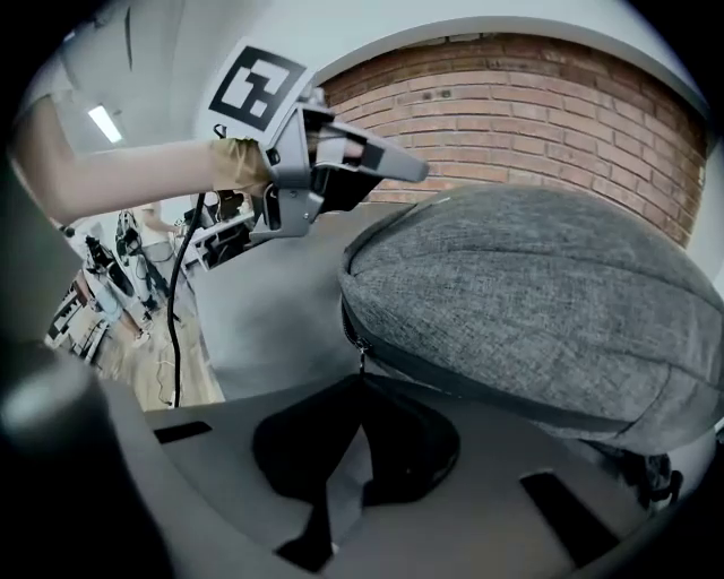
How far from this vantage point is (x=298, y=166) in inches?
3.84

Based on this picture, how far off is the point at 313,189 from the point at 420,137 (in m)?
0.675

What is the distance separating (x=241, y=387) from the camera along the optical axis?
0.437 feet

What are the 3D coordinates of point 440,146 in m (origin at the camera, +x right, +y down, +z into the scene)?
(0.285, -0.536, 0.493)

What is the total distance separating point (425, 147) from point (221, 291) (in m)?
0.799

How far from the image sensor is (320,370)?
0.147 m

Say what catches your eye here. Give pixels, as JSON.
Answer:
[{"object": "grey fabric bag", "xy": [532, 295]}]

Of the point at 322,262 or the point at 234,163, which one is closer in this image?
the point at 234,163

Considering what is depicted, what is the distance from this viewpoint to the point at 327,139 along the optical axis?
0.331ft

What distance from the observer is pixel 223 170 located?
10.1 centimetres

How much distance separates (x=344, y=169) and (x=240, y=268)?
364 mm

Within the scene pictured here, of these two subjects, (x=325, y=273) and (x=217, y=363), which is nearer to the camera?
(x=217, y=363)

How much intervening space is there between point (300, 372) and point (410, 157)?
21.8cm

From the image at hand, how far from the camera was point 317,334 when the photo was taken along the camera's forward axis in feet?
0.599

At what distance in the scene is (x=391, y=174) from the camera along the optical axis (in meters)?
0.133

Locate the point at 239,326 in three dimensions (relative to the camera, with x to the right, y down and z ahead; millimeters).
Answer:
(-170, 48, 202)

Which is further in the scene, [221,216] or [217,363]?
[221,216]

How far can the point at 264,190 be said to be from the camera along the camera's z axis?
12.8 cm
